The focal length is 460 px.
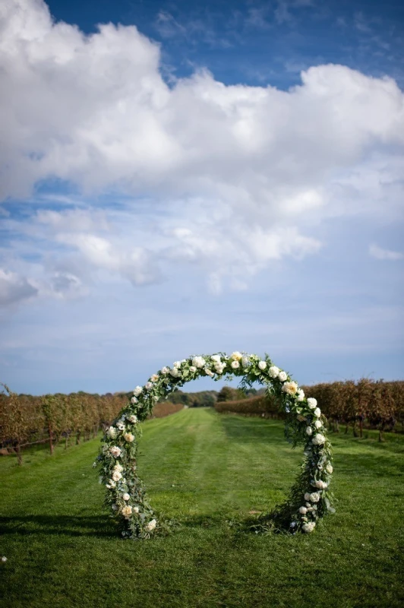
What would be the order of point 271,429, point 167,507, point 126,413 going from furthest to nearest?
point 271,429
point 167,507
point 126,413

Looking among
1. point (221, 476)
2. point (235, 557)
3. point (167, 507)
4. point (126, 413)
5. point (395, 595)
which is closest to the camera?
point (395, 595)

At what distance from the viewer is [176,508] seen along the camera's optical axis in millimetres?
11484

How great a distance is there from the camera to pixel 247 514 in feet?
35.1

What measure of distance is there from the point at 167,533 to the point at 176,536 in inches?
11.3

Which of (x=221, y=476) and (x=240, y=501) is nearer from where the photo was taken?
(x=240, y=501)

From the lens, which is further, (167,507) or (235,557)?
(167,507)

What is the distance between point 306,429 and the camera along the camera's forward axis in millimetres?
9469

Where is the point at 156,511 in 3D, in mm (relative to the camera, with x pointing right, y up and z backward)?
(-1125, -5065, -11148)

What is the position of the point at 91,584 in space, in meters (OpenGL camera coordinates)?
(-1.76, -4.46, -7.24)

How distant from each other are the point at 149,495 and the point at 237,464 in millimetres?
6010

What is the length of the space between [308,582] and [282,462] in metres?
12.0

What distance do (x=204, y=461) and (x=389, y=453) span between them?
28.5 ft

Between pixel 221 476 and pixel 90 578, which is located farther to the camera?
pixel 221 476

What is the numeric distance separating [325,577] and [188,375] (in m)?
4.58

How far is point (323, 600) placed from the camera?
648cm

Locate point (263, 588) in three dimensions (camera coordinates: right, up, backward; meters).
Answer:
(0.93, -4.32, -6.91)

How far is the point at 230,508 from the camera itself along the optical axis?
37.0 feet

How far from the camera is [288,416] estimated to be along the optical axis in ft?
32.2

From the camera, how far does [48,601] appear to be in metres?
6.77

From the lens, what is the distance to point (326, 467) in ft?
30.7

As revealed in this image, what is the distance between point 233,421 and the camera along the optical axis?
52.5m

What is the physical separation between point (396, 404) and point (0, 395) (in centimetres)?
2330
